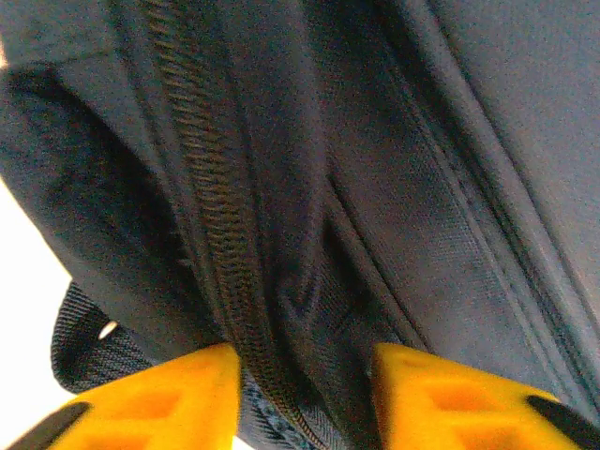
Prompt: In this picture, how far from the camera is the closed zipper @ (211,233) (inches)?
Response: 2.6in

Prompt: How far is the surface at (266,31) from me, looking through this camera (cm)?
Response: 6.3cm

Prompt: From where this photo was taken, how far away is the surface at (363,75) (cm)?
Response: 8.4cm

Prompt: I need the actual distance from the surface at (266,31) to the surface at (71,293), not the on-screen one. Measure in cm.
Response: 7.3cm

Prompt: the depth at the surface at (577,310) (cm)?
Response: 10.9cm

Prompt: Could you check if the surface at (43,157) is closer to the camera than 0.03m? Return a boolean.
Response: false

